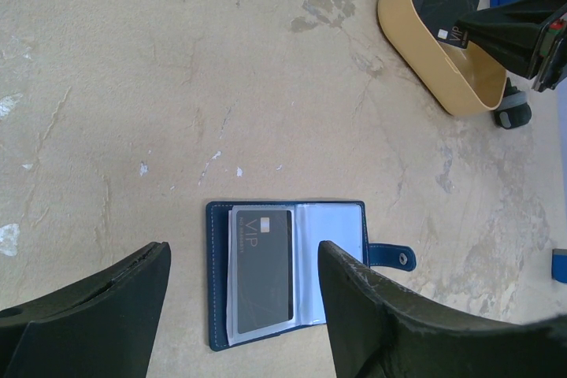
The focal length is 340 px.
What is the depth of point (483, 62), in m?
0.419
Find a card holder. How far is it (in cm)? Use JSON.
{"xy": [325, 220], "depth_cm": 28.4}
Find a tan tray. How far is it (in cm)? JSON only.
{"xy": [430, 55], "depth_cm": 34.6}
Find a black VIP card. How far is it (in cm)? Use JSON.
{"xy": [263, 236], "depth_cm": 25.0}
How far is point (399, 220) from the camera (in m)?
0.349
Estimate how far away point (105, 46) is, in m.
0.217
